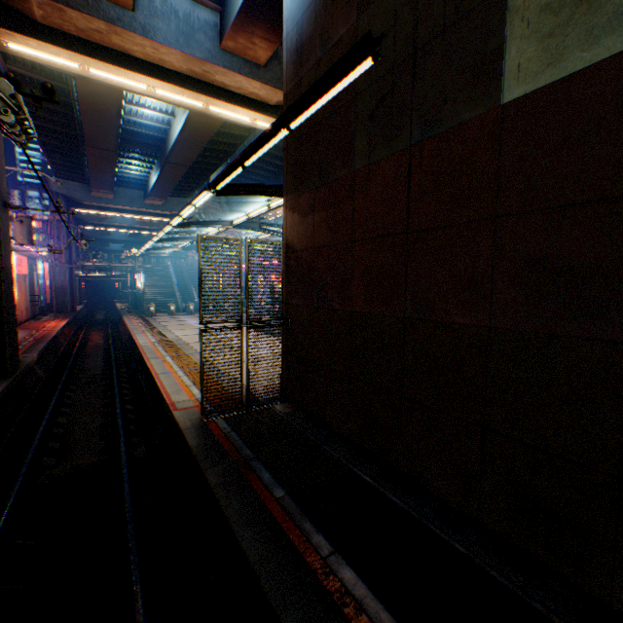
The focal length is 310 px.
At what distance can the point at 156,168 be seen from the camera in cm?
3072

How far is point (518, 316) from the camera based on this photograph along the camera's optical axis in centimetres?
412

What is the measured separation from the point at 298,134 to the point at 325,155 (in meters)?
1.61

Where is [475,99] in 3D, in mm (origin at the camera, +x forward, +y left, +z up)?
(4480, -2359, 3045)

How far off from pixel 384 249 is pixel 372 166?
5.64 ft

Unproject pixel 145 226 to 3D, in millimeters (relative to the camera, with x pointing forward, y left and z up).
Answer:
(52719, 28089, 14415)

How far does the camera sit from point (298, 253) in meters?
8.74

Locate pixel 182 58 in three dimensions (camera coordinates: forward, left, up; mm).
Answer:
(13156, 5448, 10669)

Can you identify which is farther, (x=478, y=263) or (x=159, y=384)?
(x=159, y=384)

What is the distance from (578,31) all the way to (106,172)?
35493mm

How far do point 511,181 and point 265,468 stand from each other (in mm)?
6302

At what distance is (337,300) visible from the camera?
7352 millimetres

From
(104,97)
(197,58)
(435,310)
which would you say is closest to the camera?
(435,310)

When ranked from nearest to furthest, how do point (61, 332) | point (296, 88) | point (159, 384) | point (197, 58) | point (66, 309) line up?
point (296, 88) < point (159, 384) < point (197, 58) < point (61, 332) < point (66, 309)

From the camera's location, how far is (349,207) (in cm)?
685

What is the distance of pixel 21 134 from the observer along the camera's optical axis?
163 inches

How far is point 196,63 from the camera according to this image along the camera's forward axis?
44.1ft

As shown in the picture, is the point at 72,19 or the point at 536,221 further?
the point at 72,19

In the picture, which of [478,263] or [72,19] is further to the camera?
[72,19]

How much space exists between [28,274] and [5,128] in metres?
31.5

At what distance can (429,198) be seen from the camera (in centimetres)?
517

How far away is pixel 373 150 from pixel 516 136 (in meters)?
2.74

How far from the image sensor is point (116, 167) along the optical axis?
2803 cm
